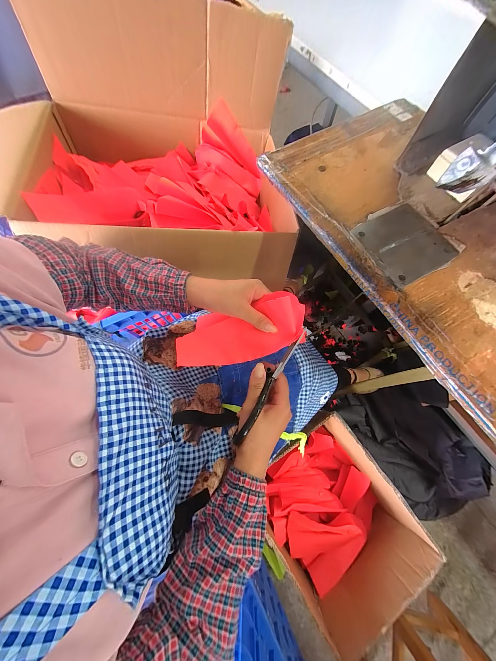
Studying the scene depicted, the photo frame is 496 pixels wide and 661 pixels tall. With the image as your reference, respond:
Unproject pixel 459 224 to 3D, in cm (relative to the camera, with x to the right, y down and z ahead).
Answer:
(36.1, -18.0, 36.8)

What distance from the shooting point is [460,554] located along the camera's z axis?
826 millimetres

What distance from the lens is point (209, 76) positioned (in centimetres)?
50.2

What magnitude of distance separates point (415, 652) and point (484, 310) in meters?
0.929

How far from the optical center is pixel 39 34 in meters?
0.445

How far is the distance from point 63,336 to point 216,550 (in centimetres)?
27.2

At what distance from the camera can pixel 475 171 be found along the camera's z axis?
216 millimetres

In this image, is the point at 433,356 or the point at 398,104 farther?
the point at 398,104

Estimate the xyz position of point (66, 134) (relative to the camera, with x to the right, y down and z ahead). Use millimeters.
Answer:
(-459, -495, 545)

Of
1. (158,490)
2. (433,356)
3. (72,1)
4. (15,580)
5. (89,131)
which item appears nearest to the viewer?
(15,580)

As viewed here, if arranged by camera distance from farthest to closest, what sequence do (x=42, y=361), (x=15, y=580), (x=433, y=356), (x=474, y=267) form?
(x=474, y=267) > (x=433, y=356) > (x=42, y=361) > (x=15, y=580)

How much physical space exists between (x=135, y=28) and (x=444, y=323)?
2.658ft

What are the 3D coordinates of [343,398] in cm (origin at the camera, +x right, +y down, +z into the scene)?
(42.8, 30.6, 97.0)

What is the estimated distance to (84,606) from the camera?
0.132 m

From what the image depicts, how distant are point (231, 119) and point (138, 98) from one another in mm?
239

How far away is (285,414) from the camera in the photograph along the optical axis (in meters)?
0.293

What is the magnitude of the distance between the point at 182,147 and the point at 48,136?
0.310 m

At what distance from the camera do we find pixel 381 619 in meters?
0.456

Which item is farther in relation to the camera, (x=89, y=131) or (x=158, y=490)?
(x=89, y=131)

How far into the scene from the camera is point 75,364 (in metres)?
0.197

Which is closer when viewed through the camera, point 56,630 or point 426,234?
point 56,630

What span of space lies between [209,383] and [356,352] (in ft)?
2.849

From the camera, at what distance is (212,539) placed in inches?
9.53
